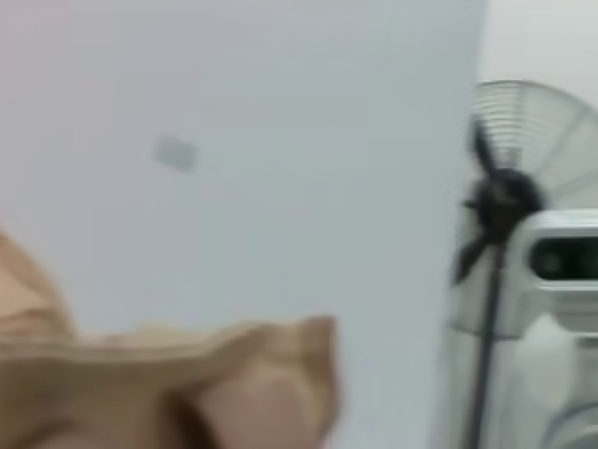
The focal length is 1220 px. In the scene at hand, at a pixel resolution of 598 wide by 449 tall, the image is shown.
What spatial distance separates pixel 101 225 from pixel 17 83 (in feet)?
0.384

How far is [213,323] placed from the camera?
33.84 inches

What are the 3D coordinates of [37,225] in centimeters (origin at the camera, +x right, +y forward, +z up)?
(-18.8, 88.3, -0.1)

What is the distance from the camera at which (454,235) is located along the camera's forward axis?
0.825 metres

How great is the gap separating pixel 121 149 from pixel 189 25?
0.099m

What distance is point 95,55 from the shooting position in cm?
87.1

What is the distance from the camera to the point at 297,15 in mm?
843

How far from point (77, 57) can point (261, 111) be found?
0.452 feet

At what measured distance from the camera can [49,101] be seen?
87.8cm

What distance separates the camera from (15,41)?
880 mm

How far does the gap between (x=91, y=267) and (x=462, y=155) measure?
10.82 inches

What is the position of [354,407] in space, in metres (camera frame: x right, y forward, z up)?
(0.038, 0.838, -0.127)

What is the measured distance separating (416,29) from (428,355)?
0.220 meters

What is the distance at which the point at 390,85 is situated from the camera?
32.76 inches

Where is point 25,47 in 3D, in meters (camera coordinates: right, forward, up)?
(-0.193, 0.880, 0.125)

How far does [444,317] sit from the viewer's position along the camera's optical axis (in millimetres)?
826

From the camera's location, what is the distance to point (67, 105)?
876 mm

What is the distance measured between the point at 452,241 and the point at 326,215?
0.291 ft
